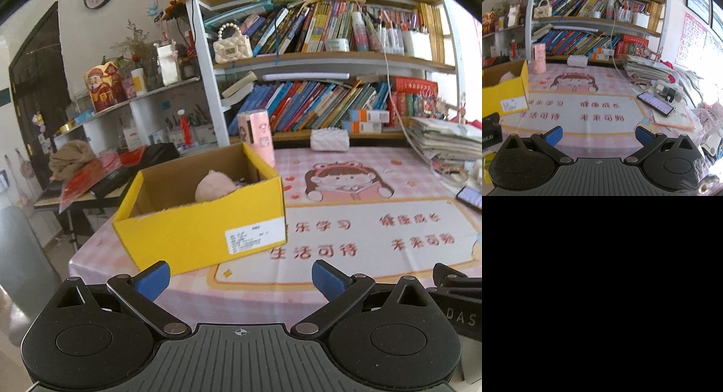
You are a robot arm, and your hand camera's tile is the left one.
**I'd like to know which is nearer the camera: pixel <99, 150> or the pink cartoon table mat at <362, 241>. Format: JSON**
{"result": "pink cartoon table mat at <362, 241>"}

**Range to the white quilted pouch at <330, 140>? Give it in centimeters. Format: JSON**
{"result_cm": 62.1}

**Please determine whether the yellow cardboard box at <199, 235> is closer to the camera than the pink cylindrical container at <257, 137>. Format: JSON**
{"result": true}

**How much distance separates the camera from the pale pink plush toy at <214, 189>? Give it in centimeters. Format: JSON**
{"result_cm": 37.7}

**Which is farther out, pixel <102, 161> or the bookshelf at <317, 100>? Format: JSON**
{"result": "pixel <102, 161>"}

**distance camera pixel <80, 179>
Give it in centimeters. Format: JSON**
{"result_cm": 81.8}

